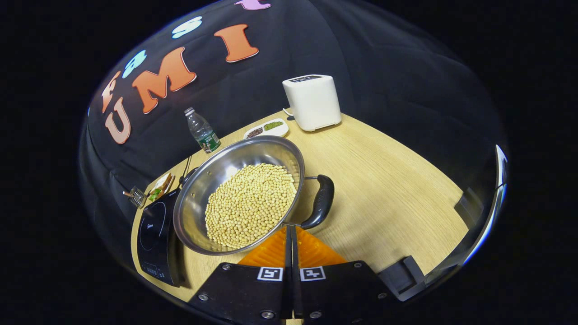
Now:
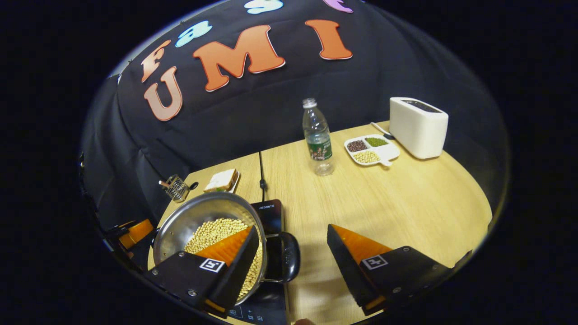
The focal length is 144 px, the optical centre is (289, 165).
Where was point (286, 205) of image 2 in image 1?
hidden
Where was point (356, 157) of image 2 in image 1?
hidden
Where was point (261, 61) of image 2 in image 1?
[178, 79]
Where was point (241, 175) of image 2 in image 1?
[175, 176]
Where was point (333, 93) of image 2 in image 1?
[242, 91]
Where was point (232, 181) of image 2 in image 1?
[167, 182]
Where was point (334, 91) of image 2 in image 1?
[243, 88]
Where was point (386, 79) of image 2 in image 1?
[300, 63]
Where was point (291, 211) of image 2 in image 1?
hidden
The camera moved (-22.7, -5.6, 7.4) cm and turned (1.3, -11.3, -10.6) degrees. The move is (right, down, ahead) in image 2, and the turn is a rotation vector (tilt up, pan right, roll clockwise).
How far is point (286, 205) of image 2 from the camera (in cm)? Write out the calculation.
Same point in image 1: hidden, so can't triangulate
Estimated depth ≈ 32.9 cm
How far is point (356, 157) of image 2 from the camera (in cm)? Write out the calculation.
Same point in image 1: hidden, so can't triangulate
Estimated depth ≈ 38.8 cm
